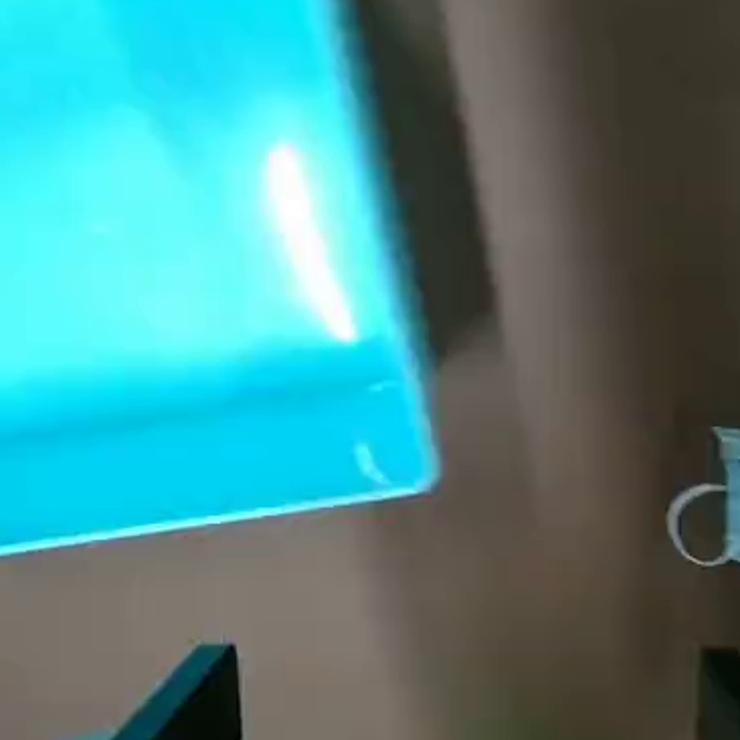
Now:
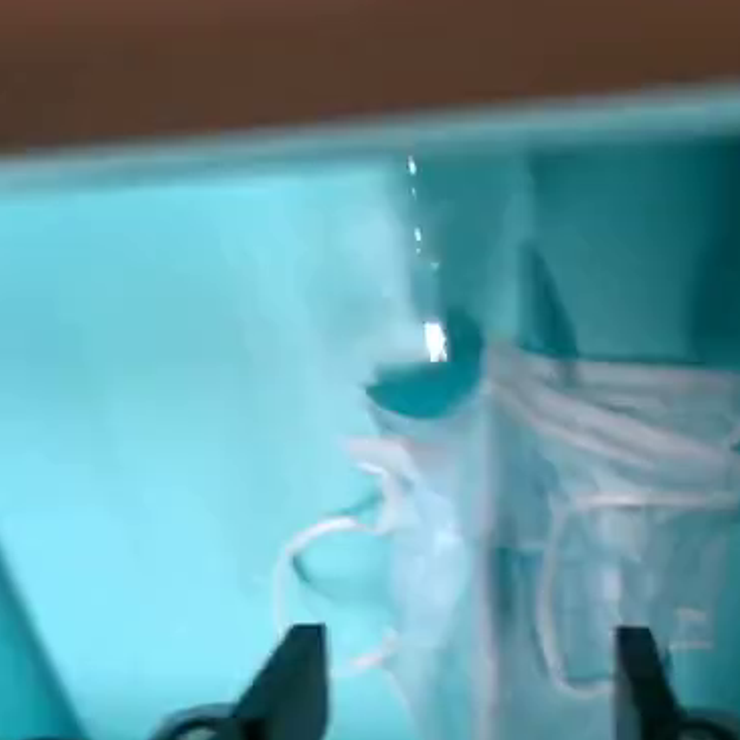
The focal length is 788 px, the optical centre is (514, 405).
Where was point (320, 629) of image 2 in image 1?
on the gripper
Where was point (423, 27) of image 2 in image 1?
out of view
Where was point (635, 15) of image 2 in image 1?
out of view
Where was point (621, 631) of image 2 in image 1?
on the gripper
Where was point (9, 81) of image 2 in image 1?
out of view
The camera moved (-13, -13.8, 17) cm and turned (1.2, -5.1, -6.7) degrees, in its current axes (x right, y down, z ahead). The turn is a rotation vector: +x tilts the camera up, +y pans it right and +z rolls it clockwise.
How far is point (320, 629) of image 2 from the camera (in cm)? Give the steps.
Match in image 1: it moves with the camera, so can't triangulate
Estimated depth ≈ 14.9 cm
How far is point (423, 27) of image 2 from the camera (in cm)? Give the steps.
Match in image 1: out of view, so can't triangulate
Estimated depth ≈ 17.5 cm
